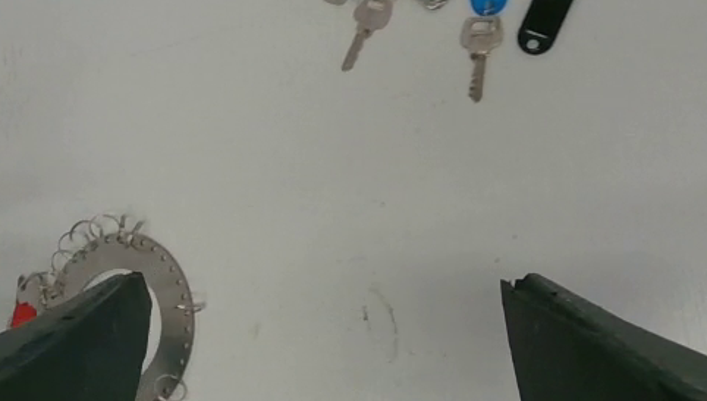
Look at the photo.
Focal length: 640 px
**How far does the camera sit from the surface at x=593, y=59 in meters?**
0.358 metres

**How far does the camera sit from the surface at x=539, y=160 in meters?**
0.361 metres

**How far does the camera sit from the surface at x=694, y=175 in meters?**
0.329 metres

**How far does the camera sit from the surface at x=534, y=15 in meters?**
0.370 metres

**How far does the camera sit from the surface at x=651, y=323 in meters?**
0.325 metres

